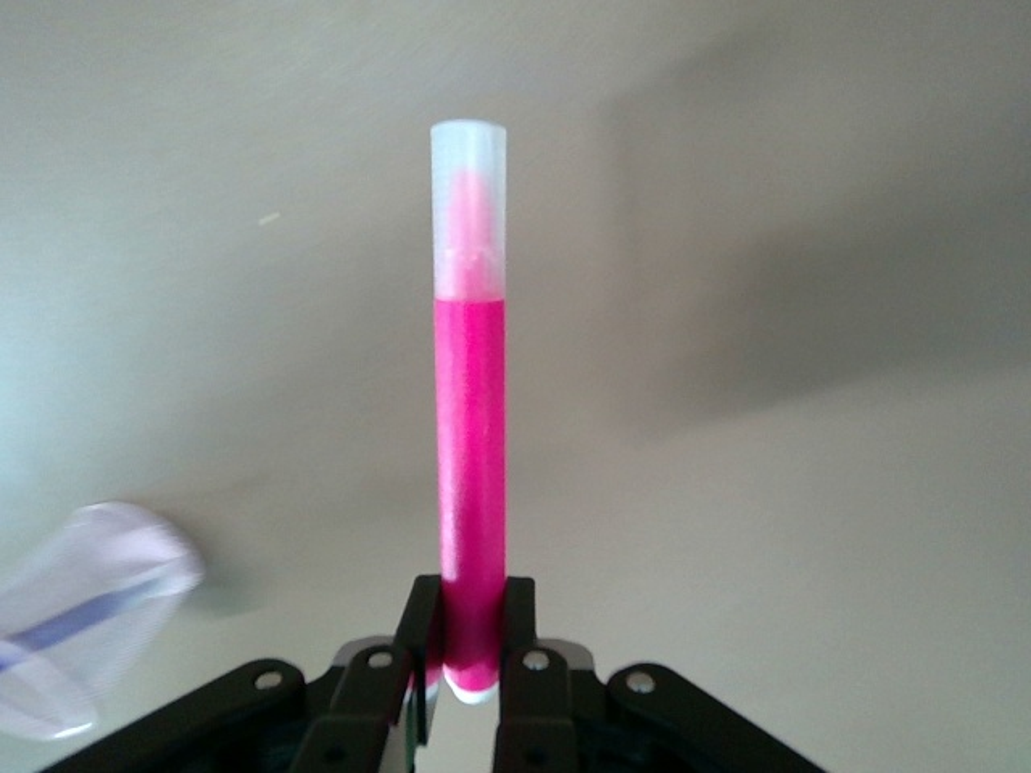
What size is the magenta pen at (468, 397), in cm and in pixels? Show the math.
Physical size ≈ 13.1 cm
Opposite edges: (468, 121), (468, 702)
Size in the image = 702 − 121 = 581 px
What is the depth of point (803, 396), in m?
0.245
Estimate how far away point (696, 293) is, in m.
0.232
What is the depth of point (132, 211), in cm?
26.6
